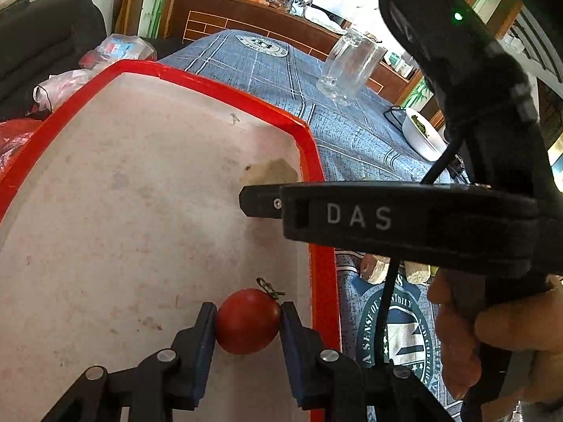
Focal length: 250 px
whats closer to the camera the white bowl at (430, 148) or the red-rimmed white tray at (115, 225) The red-rimmed white tray
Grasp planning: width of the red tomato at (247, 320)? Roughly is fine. 3 centimeters
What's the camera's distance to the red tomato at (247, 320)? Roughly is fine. 10 centimeters
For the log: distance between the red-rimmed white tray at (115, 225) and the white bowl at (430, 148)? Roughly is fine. 56 centimeters
